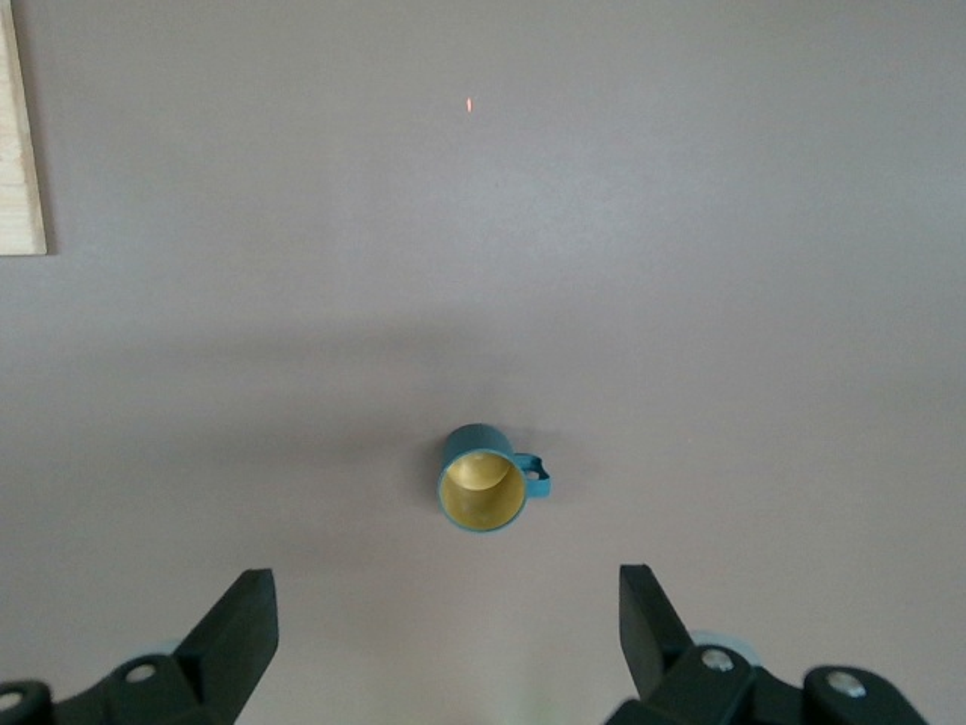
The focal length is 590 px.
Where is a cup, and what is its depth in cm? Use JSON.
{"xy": [488, 482], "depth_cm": 62.6}
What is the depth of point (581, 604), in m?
0.660
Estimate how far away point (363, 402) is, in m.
0.607
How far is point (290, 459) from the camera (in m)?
0.613
